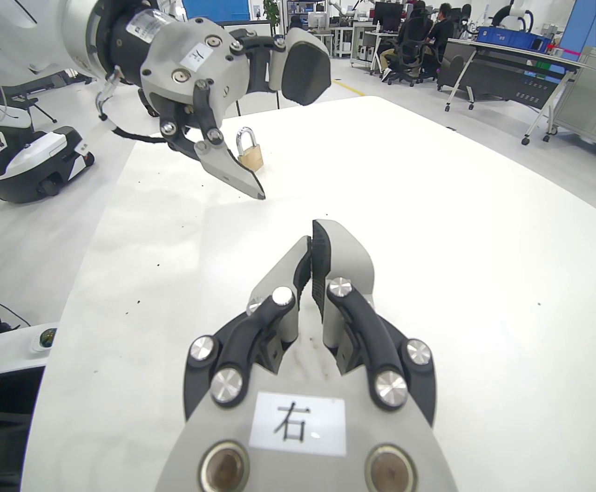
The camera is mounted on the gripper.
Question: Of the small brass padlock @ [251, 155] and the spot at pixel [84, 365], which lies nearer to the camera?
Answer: the spot at pixel [84, 365]

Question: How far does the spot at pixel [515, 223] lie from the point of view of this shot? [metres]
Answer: about 0.220 metres

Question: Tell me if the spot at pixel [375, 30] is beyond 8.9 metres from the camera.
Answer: no

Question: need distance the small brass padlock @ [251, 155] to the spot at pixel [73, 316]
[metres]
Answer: about 0.272 metres

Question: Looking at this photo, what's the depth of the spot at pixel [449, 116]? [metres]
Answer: about 2.516 metres

